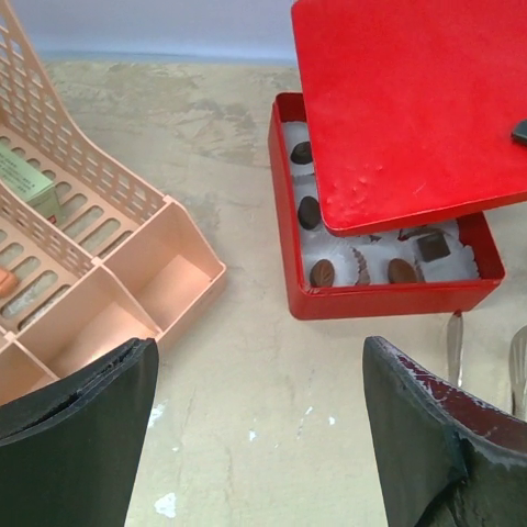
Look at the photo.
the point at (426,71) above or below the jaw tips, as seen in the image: above
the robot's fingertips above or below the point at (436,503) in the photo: above
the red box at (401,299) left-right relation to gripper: right
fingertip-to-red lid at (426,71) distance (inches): 11.7
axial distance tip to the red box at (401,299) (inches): 7.7
